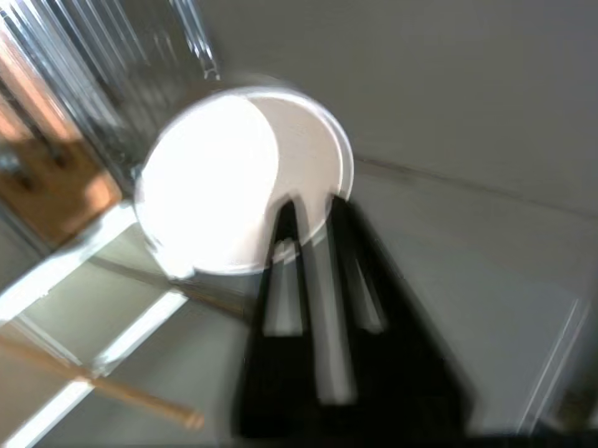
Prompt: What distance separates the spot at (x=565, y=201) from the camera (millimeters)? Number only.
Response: 247

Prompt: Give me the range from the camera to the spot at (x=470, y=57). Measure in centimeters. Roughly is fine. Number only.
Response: 22

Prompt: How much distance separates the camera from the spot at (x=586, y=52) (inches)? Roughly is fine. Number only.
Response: 7

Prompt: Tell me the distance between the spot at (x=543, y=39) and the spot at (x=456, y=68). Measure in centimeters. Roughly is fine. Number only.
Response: 5

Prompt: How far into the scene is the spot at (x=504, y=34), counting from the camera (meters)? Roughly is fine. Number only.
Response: 0.20

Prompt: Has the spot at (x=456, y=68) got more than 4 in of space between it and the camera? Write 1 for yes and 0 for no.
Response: 1

